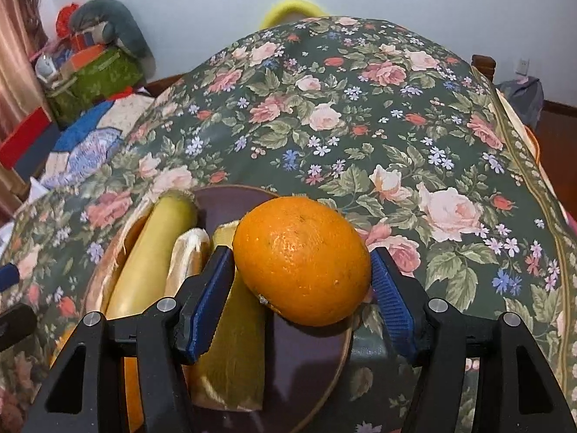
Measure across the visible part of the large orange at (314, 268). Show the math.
Physical size ≈ 6.0 cm
Edges: (244, 216), (360, 302)
Size in the image = √((360 − 244)² + (302 − 216)²) = 144 px
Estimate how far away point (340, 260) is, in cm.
9.5
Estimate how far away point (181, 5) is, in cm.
107.4
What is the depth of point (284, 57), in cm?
36.7
